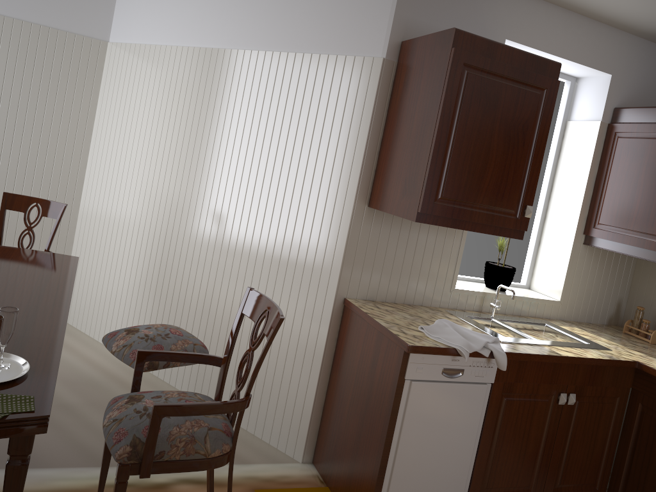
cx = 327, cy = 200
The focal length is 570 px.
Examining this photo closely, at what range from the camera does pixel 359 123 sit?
104 inches

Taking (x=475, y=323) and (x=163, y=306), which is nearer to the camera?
(x=475, y=323)

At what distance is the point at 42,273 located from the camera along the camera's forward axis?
2293mm

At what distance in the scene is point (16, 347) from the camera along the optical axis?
5.06 ft

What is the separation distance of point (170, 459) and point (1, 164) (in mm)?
2890

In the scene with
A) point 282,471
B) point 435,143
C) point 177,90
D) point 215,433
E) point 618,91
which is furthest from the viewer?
point 177,90

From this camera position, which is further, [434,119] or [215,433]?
[434,119]

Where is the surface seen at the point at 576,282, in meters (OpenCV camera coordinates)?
(1.41, 0.46, 3.20)

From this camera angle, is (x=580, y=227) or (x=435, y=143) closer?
(x=435, y=143)

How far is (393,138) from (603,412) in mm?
1571

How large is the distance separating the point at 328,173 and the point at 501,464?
1475mm

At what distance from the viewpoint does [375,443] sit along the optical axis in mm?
2229

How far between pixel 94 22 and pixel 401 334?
2997 millimetres

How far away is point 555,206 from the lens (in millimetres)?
3313

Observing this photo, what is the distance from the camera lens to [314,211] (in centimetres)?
275

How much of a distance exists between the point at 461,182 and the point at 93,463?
75.9 inches

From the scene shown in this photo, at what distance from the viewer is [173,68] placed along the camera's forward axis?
3444 mm

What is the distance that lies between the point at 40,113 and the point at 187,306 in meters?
1.71

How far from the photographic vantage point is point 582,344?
265 cm

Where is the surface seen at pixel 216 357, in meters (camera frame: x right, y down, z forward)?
(-0.38, 0.54, 1.95)

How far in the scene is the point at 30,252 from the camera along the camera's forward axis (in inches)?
101

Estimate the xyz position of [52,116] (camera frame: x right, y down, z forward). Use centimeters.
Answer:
(-185, -56, 379)

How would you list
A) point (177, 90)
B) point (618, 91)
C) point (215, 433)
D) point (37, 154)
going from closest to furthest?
point (215, 433), point (618, 91), point (177, 90), point (37, 154)
